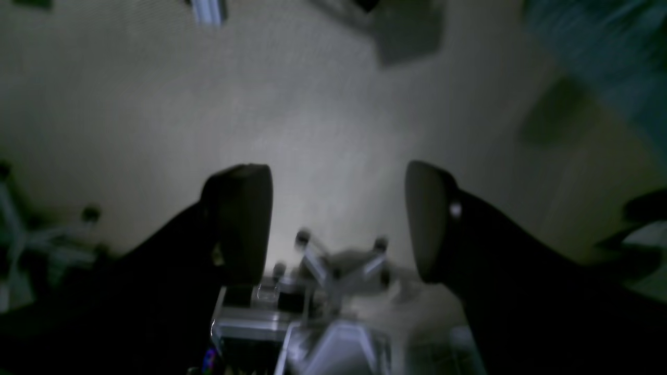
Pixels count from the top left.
lens-to-point column 232, row 51 distance - 18.5 centimeters
depth at point column 296, row 63 - 18.9 centimeters
camera-to-point column 258, row 49 distance - 18.4 centimeters
point column 94, row 79 z distance from camera - 19.6 centimeters
point column 349, row 54 distance from lens - 18.5 centimeters
lens-to-point column 239, row 34 distance - 17.9 centimeters
real distance point column 258, row 49 to point column 296, row 63 - 2.5 centimeters
